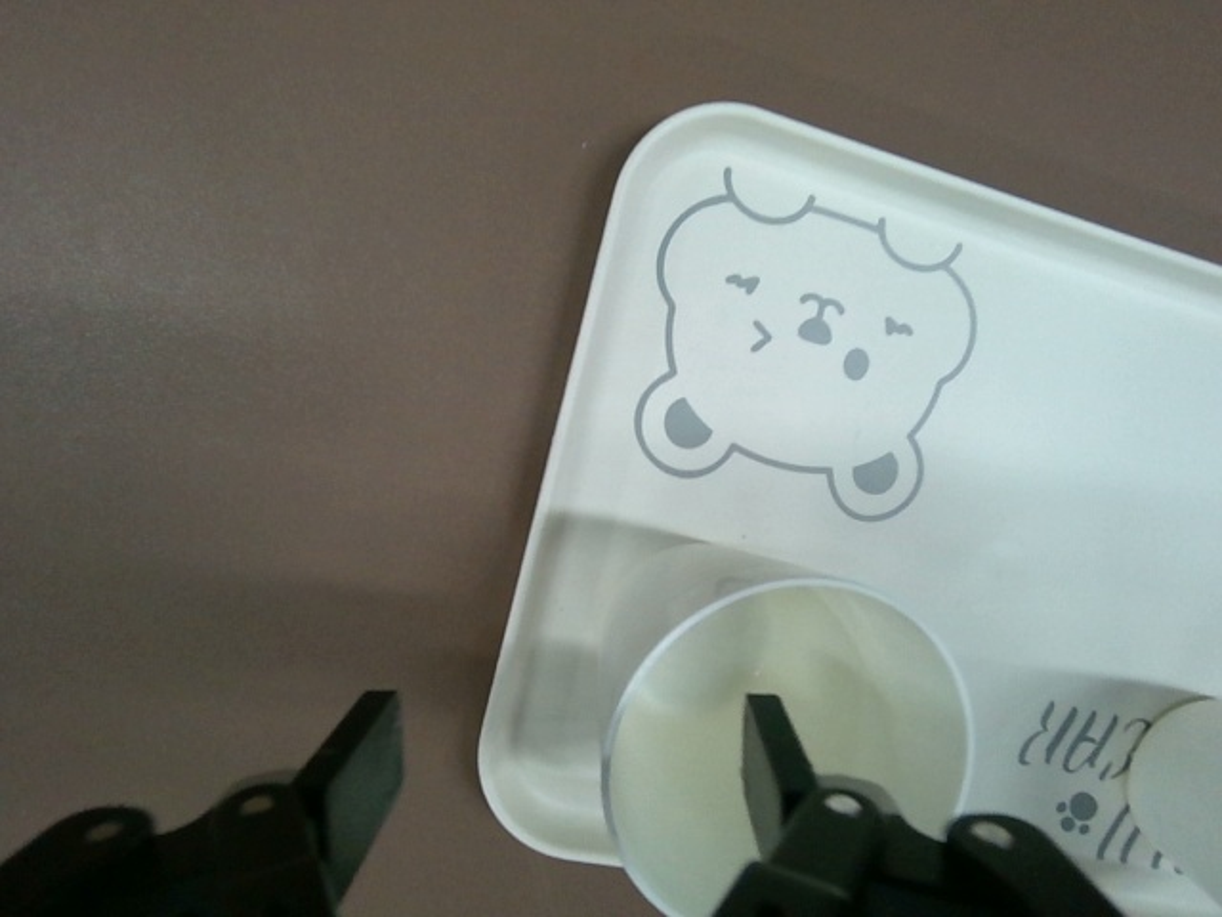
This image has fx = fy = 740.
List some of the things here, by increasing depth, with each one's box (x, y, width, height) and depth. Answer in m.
- white plastic cup: [600, 544, 370, 373], 0.202 m
- white tray: [479, 103, 743, 812], 0.233 m

